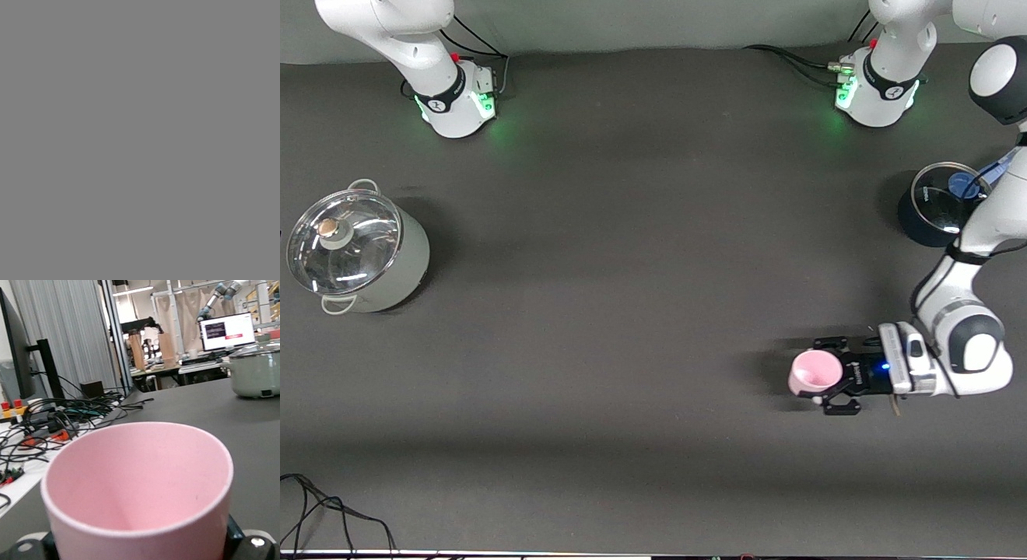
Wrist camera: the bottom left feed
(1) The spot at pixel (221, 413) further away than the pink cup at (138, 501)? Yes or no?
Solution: Yes.
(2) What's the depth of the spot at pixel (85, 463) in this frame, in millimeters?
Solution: Roughly 127 mm from the viewpoint.
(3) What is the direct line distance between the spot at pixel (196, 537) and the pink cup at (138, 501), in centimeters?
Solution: It's about 6.4 cm.
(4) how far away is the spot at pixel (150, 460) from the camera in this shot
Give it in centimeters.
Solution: Roughly 14.0 cm.
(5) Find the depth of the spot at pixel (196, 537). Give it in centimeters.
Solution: Estimated at 8.3 cm.
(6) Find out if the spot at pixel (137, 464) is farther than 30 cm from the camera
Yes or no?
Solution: No.
